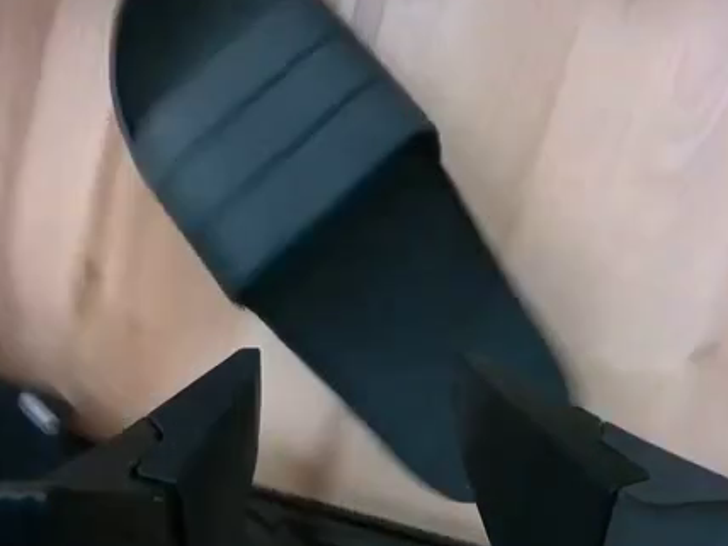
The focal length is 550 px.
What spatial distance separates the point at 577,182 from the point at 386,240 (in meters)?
0.097

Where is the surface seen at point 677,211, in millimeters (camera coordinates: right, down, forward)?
(136, -27, 252)

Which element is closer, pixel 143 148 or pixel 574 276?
pixel 143 148

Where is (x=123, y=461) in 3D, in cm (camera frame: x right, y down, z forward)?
(-2.7, 2.1, 6.0)

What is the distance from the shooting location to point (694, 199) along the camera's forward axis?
25.2cm

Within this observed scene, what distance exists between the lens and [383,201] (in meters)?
0.205

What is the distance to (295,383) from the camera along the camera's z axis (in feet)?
0.818

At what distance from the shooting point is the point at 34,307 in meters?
0.240

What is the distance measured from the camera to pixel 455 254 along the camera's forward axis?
0.212 meters

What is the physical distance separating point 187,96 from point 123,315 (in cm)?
10.8

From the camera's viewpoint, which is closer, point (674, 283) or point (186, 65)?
point (186, 65)

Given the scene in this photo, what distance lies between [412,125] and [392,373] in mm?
93

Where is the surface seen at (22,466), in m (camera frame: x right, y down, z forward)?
(-0.143, 0.082, 0.217)

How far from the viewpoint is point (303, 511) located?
0.829 feet

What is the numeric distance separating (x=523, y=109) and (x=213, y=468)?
21.7 cm

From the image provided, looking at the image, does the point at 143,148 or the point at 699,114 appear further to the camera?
the point at 699,114

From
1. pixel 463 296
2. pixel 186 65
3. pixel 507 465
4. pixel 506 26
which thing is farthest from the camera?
pixel 506 26

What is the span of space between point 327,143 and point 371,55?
36mm

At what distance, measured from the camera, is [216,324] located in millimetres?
245

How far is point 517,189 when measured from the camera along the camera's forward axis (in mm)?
247

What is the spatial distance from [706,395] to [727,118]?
123 millimetres

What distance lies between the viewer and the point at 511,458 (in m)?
0.083

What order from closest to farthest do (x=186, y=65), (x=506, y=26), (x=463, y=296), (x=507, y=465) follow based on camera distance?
(x=507, y=465) → (x=186, y=65) → (x=463, y=296) → (x=506, y=26)
